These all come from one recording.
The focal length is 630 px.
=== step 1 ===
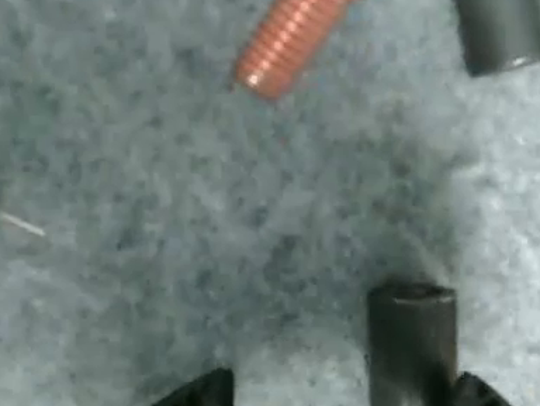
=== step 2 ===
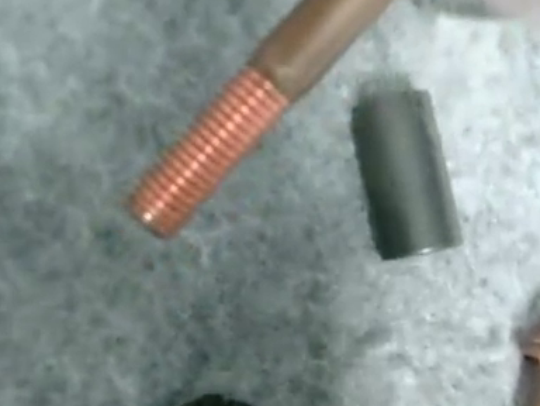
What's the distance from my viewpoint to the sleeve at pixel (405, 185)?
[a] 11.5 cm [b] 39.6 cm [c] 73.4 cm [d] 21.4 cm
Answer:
a
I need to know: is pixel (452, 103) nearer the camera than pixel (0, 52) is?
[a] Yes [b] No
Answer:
b
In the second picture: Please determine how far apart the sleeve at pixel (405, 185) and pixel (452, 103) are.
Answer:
2.4 cm.
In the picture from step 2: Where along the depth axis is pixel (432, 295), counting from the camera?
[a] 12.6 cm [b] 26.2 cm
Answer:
a
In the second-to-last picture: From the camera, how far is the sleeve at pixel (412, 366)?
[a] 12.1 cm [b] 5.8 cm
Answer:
a
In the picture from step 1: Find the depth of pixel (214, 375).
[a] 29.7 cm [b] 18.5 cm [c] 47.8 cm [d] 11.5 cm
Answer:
d
